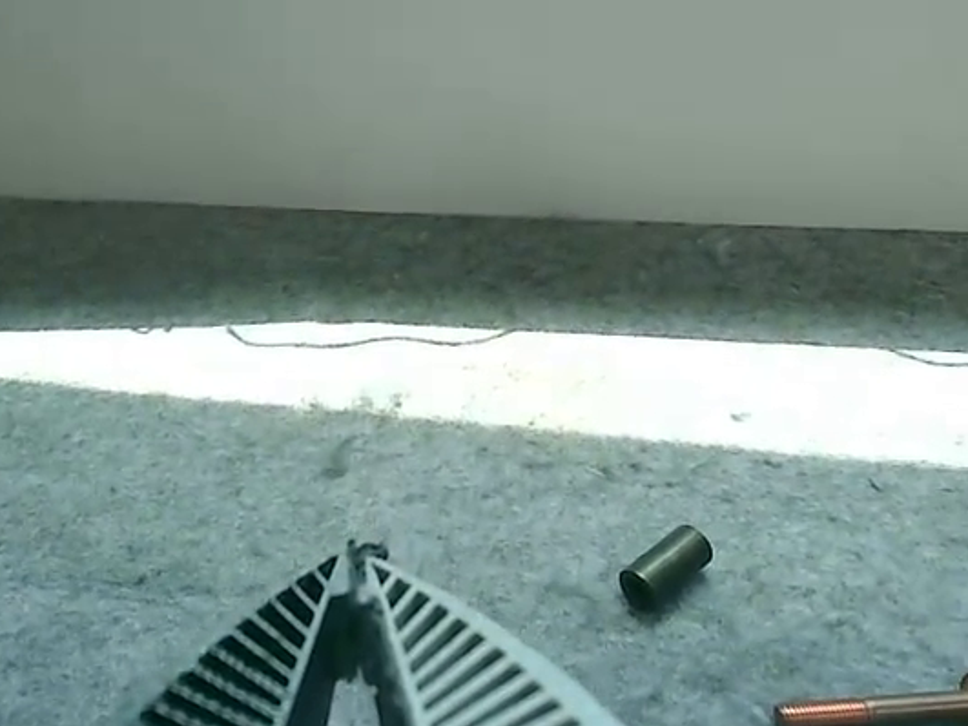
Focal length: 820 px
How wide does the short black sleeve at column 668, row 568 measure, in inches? 0.7in
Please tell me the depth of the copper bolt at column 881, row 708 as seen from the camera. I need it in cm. 27.2cm
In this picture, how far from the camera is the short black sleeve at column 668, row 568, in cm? 30.6cm
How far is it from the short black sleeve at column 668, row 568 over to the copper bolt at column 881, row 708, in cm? 8.0cm
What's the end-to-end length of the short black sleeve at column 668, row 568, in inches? 1.5in
